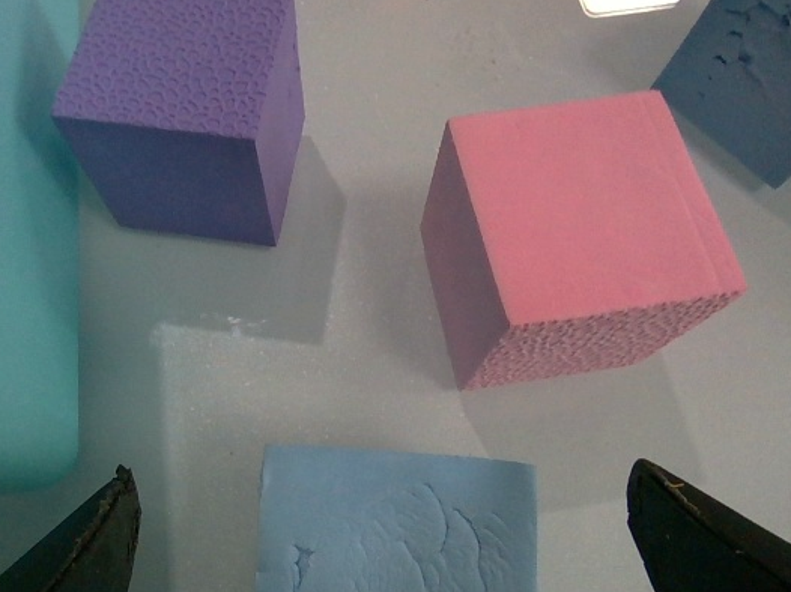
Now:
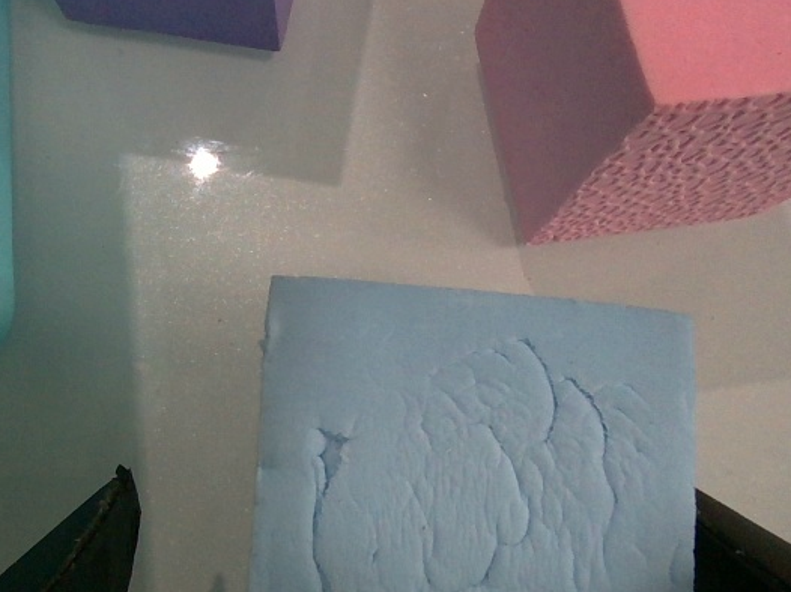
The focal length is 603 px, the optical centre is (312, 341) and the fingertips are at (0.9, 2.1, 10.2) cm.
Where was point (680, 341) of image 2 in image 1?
[528, 483]
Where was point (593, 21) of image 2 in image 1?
[477, 258]
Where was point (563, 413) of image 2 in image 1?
[452, 532]
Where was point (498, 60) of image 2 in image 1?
[434, 256]
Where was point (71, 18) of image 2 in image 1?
[122, 224]
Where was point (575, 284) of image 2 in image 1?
[499, 418]
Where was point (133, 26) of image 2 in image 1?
[167, 230]
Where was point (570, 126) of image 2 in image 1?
[474, 320]
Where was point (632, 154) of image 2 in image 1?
[510, 345]
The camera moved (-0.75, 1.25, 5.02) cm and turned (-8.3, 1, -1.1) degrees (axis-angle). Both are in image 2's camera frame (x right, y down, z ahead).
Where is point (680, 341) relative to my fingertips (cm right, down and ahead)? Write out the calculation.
Match in image 1: (528, 483)
Lens distortion: small
Without the rotation = (528, 483) rotated by (8.3, -1, 1.1) degrees = (509, 397)
Shift in x = 509 − 680 = -171 px
Pixels from centre = 509 − 312 = 197 px
Depth = (focal length × move right − pixels from centre × move ahead) ÷ shift = (603 × (-0.75) − 197 × 5.02) ÷ (-171) = (-452.25 − 988.94) ÷ (-171) = -1441.19 ÷ (-171) = 8.4 cm
Right of the camera = (x − centre x) × depth ÷ focal length = (680 − 312) × 8.4 ÷ 603 = 5.1 cm
Down from the camera = (y − centre y) × depth ÷ focal length = (341 − 341) × 8.4 ÷ 603 = 0.0 cm
From the fingertips = (right, down, depth) − fingertips = (5.1, 0.0, 8.4) − (0.9, 2.1, 10.2) = (4.2, -2.1, -1.8) cm
Would the fingertips close on that exact spot? no
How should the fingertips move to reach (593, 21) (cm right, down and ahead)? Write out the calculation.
Match in image 1: (477, 258)
Lens distortion: small
Without the rotation = (477, 258) rotated by (8.3, -1, 1.1) degrees = (473, 170)
Shift in y = 170 − 21 = 149 px
Pixels from centre = 170 − 341 = -171 px
Depth = (focal length × move down − pixels from centre × move ahead) ÷ shift = (603 × 1.25 − (-171) × 5.02) ÷ 149 = (753.75 − (-858.42)) ÷ 149 = 1612.17 ÷ 149 = 10.8 cm
Right of the camera = (x − centre x) × depth ÷ focal length = (593 − 312) × 10.8 ÷ 603 = 5.0 cm
Down from the camera = (y − centre y) × depth ÷ focal length = (21 − 341) × 10.8 ÷ 603 = -5.7 cm
From the fingertips = (right, down, depth) − fingertips = (5.0, -5.7, 10.8) − (0.9, 2.1, 10.2) = (4.1, -7.8, 0.6) cm
Would the fingertips close on that exact spot? no
